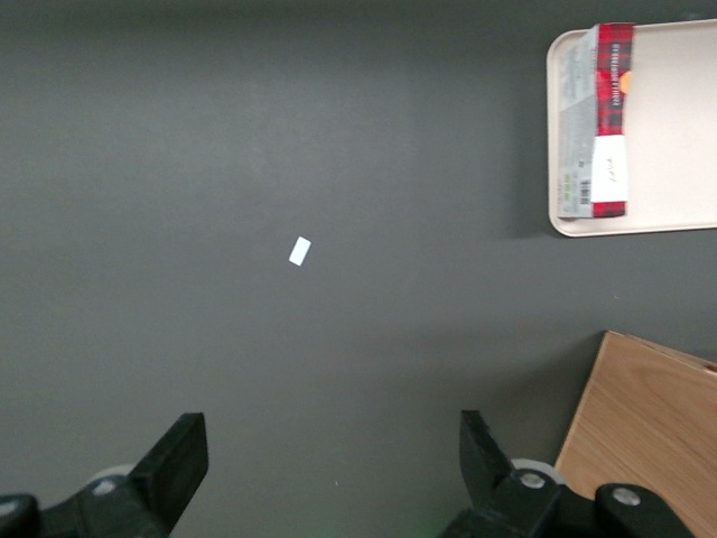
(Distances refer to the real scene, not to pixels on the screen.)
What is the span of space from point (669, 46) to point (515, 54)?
0.649 feet

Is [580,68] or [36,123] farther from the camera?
[36,123]

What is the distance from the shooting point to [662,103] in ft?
1.88

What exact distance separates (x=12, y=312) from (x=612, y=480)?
83.5 cm

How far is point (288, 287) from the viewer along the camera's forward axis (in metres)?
0.61

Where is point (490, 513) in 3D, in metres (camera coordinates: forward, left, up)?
(0.086, -0.026, -0.048)

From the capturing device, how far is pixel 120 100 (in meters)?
0.58

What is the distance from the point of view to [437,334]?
61.6 centimetres

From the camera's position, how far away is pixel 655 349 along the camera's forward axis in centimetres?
53.1

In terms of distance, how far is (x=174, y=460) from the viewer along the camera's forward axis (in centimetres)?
12.3

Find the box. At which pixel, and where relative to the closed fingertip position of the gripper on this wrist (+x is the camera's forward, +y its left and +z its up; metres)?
(605,121), offset (0.316, -0.283, 0.223)

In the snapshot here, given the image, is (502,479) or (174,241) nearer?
(502,479)

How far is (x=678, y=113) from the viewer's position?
0.57 metres

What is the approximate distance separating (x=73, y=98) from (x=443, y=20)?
0.50 m

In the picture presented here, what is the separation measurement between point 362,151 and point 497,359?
13.68 inches

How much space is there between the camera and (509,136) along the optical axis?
1.906 ft

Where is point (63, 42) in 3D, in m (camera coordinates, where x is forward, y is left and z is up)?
(0.571, 0.394, 0.307)

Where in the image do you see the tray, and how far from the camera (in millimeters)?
[672,135], 578 millimeters

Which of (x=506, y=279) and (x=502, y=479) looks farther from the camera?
(x=506, y=279)
